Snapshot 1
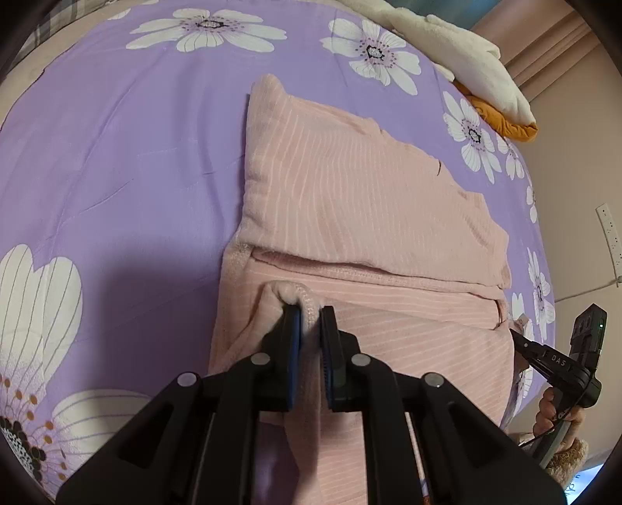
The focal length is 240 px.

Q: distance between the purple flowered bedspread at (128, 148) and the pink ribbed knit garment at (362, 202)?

16.8 cm

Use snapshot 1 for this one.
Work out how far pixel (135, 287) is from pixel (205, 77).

19.2 cm

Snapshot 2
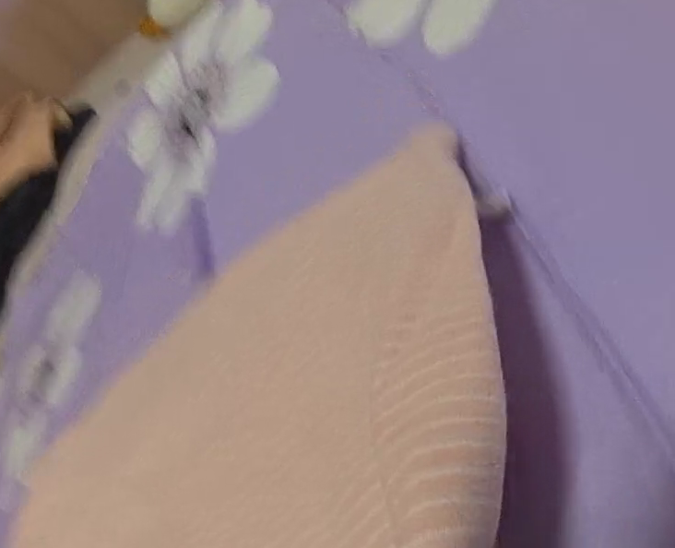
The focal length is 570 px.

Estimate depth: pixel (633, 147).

17.7 cm

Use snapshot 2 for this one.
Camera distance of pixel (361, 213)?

24.9 cm

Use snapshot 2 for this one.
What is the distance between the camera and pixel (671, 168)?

16.1 cm

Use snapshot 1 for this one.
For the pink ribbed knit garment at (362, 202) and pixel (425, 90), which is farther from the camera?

pixel (425, 90)

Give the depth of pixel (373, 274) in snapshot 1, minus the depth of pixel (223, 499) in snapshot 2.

-5.8 cm

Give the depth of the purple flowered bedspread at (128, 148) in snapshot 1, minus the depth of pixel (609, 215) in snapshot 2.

-5.7 cm

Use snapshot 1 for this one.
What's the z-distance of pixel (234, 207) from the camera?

13.3 cm

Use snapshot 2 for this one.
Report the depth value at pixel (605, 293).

15.4 cm

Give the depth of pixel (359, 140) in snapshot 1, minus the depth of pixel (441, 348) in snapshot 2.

4.5 cm

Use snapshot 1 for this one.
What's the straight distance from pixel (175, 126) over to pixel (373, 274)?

17.2 cm

